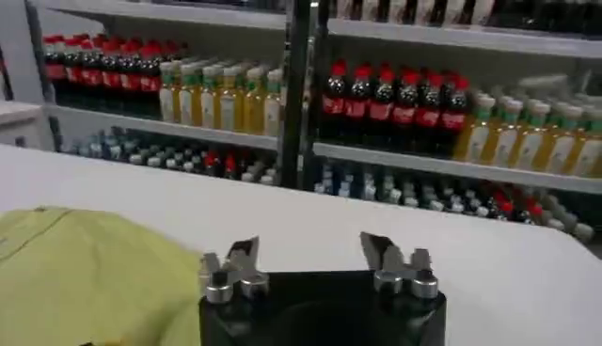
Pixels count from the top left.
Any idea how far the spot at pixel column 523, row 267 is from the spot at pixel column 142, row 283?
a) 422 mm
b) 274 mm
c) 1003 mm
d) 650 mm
a
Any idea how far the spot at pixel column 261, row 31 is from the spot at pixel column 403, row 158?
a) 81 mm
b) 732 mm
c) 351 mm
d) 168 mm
b
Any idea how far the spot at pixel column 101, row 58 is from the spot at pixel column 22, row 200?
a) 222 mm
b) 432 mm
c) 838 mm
c
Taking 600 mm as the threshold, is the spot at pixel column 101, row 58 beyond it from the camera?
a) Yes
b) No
a
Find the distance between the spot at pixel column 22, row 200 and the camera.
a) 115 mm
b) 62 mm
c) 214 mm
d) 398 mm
d
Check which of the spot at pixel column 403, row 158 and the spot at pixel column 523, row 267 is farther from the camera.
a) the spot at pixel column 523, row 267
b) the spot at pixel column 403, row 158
b
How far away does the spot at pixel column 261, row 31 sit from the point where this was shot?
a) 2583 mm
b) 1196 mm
b
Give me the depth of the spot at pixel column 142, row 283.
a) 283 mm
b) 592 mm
a
